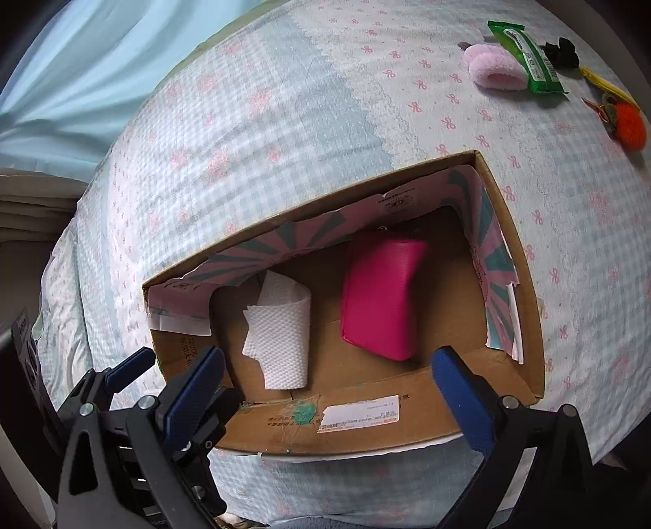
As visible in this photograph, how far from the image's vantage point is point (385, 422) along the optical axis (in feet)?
0.511

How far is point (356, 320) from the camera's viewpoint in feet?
0.662

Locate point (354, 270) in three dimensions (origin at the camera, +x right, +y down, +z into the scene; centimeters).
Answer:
(2.3, -0.7, 20.3)

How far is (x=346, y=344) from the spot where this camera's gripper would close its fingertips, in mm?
109

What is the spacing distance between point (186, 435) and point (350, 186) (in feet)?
0.487

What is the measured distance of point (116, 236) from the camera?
0.402 meters

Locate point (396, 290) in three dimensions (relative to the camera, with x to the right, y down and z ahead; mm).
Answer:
(51, 8, 177)

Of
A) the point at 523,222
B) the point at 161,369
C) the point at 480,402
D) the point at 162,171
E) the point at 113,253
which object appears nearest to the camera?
the point at 480,402

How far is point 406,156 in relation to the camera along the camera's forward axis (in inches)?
8.57

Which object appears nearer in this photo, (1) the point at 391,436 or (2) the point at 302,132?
(1) the point at 391,436

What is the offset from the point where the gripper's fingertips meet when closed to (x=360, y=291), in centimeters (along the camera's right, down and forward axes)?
(2.6, -2.7, 6.9)

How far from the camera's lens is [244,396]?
277 millimetres

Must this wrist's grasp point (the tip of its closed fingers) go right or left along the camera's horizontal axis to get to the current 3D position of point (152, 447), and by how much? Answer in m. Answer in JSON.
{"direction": "left", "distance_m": 0.054}

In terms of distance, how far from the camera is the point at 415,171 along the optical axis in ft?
0.425

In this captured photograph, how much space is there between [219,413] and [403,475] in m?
0.235

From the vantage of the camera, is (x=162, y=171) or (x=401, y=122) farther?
(x=162, y=171)

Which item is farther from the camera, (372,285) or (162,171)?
(162,171)

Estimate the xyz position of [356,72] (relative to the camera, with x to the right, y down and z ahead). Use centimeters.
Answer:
(3.7, -25.1, 22.4)

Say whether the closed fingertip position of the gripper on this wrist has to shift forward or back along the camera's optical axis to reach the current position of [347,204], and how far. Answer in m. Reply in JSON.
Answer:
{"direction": "forward", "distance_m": 0.022}

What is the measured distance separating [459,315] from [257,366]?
0.221 m

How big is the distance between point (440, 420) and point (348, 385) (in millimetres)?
113

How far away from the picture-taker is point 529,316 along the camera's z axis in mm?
110

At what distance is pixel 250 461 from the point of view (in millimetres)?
285

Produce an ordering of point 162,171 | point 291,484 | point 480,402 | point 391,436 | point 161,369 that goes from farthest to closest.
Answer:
point 162,171, point 291,484, point 161,369, point 391,436, point 480,402

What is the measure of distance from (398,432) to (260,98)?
399mm

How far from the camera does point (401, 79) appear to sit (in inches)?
8.20

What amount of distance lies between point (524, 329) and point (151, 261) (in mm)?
482
